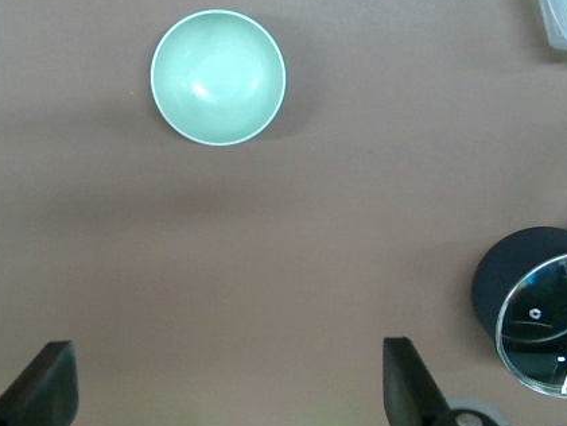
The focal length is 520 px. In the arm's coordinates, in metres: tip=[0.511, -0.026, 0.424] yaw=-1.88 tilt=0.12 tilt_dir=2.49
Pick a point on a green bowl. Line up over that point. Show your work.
Green bowl: pixel (218, 72)
Spot straight below the gripper: (267, 126)
Offset right in the picture ≈ -0.053 m
Offset up in the picture ≈ 0.054 m
Picture right, in the arm's axes = (cos(yaw), sin(yaw)) = (cos(-1.88), sin(-1.88)) = (-0.304, -0.953)
Picture up, in the arm's axes = (-sin(yaw), cos(yaw)) = (0.953, -0.304)
Move = offset right · picture right + offset up · picture up = -0.053 · (-0.304, -0.953) + 0.054 · (0.953, -0.304) = (0.068, 0.034) m
New position = tip + move = (0.511, -0.026) + (0.068, 0.034) = (0.579, 0.008) m
Distance to move = √(0.068² + 0.034²) = 0.076 m
Lined up to begin with (within 0.02 m)? 0.076 ≥ 0.02, so no
